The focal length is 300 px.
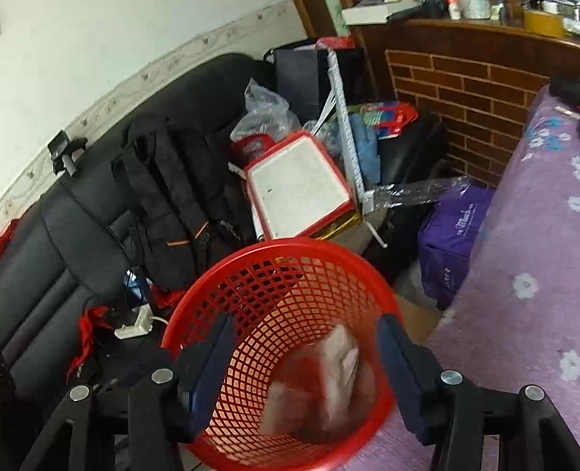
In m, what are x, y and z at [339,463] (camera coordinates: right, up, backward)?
(0.028, -0.137, -0.140)

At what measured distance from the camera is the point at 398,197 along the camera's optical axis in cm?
69.2

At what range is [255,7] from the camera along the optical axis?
1080mm

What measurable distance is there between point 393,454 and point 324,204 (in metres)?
0.548

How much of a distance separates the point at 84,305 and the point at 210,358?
101.6cm

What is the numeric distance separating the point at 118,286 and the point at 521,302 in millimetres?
1025

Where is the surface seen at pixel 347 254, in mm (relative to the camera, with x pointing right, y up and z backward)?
(46, -16, -238)

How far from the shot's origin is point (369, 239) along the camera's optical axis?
680 millimetres

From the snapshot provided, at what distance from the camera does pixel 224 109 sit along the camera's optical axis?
964 mm

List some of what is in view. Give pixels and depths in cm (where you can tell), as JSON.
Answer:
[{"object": "black backpack", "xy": [174, 195], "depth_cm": 69.4}, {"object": "purple bag", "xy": [450, 235]}, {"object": "brick-fronted counter", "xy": [465, 84], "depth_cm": 67.3}, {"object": "red-rimmed white tray", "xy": [301, 187], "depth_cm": 71.9}, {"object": "black sofa", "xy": [66, 215], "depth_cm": 78.2}]

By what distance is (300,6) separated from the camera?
96.4 cm

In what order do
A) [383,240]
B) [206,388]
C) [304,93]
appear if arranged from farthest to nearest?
[304,93], [383,240], [206,388]

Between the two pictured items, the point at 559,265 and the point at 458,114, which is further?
the point at 458,114

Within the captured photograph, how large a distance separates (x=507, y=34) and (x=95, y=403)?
883 millimetres

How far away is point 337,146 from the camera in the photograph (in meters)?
0.810

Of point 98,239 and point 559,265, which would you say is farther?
point 98,239

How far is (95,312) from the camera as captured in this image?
0.812m

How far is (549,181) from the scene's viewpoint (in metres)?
0.240
